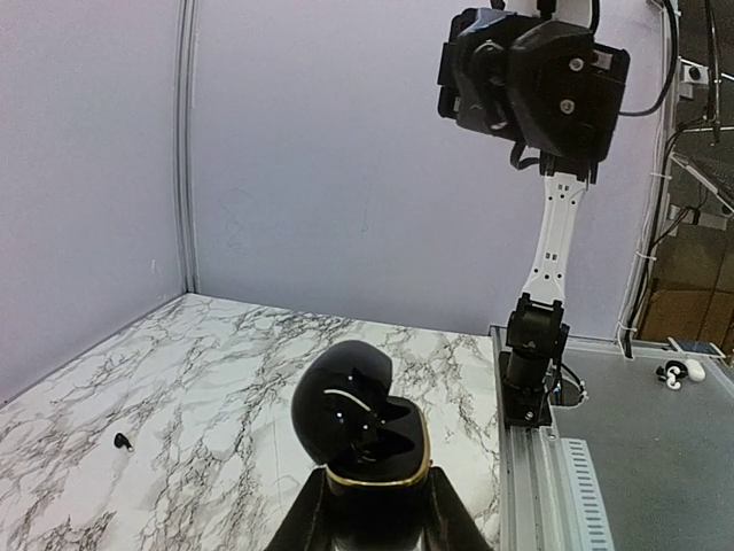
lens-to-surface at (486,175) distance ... 686 mm
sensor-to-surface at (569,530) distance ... 311 mm
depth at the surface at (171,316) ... 745 mm
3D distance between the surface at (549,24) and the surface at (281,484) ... 448 mm
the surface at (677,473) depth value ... 360 mm
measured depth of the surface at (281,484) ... 373 mm
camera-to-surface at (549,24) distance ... 137 mm
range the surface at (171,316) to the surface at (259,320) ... 202 mm
